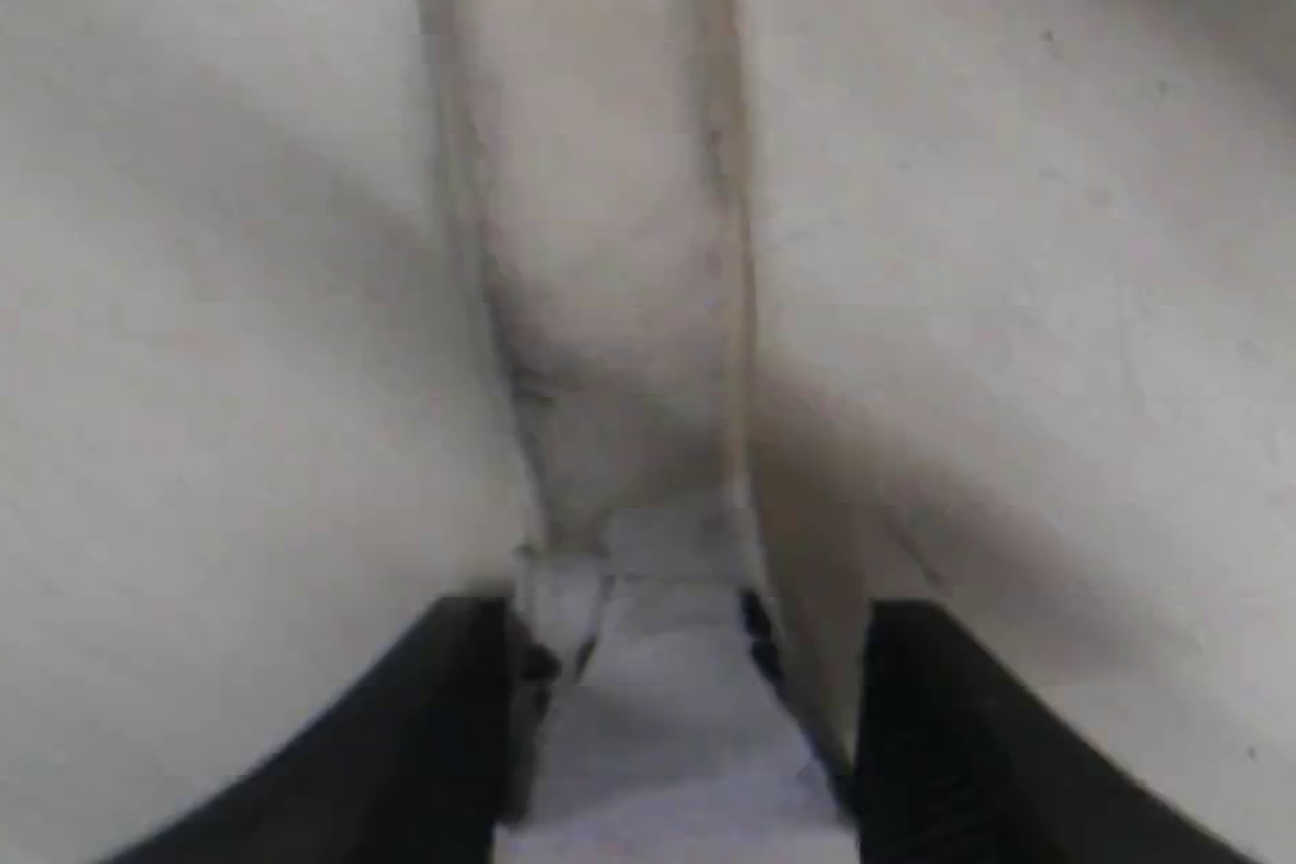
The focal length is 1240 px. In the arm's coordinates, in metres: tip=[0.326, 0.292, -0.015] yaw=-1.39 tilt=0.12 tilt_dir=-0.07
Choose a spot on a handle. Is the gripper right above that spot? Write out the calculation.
Handle: pixel (610, 257)
Going straight down, the gripper lands at: (687, 694)
Error right in the image: about -0.007 m
Error up in the image: about 0.043 m
Image right, in the arm's axes = (cos(yaw), sin(yaw)) = (cos(-1.39), sin(-1.39)) = (0.180, -0.984)
Image up, in the arm's axes = (-sin(yaw), cos(yaw)) = (0.984, 0.180)
Move = error right * image right + error up * image up = -0.007 * (0.180, -0.984) + 0.043 * (0.984, 0.180) = (0.041, 0.015) m
New position = tip + move = (0.326, 0.292) + (0.041, 0.015) = (0.367, 0.307) m
Length of the move = sqrt(0.041^2 + 0.015^2) = 0.044 m
Lined up (within 0.02 m)? 0.044 >= 0.02, so no
